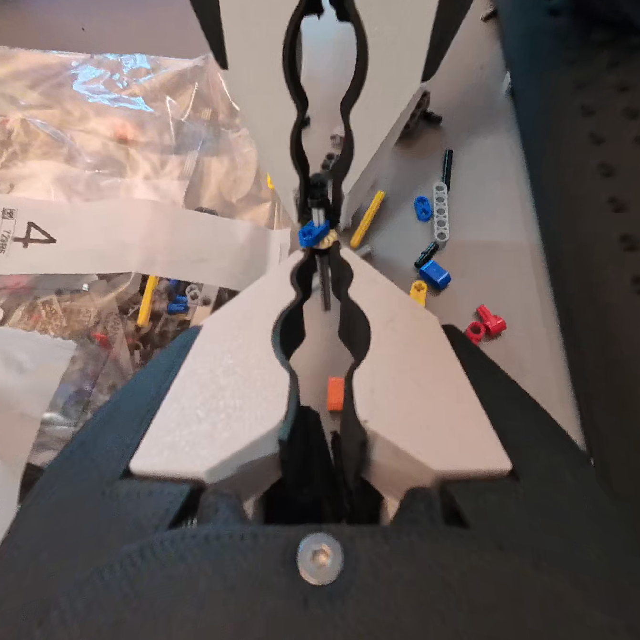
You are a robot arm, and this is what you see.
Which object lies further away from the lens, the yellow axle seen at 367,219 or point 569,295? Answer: The yellow axle seen at 367,219 is further away.
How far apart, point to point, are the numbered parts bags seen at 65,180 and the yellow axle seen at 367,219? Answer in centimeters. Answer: I get 17.7 cm.
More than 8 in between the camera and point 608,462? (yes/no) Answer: no
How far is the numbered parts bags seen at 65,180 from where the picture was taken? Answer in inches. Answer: 8.6 in.
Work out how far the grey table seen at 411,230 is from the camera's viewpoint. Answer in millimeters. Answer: I'd say 210 mm.
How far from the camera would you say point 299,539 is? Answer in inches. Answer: Approximately 2.1 in.
